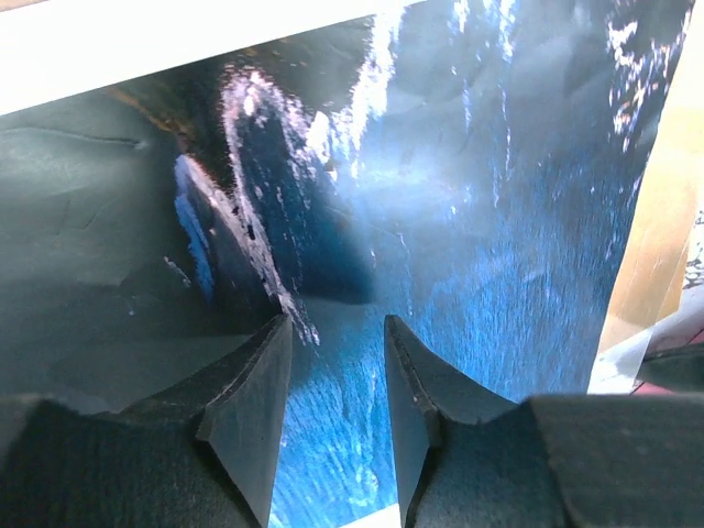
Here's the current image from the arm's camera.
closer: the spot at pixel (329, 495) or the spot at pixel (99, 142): the spot at pixel (99, 142)
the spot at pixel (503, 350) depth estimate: 202 mm
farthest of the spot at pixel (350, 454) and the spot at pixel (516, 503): the spot at pixel (350, 454)
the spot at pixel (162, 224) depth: 113 mm
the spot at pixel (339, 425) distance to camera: 194 mm
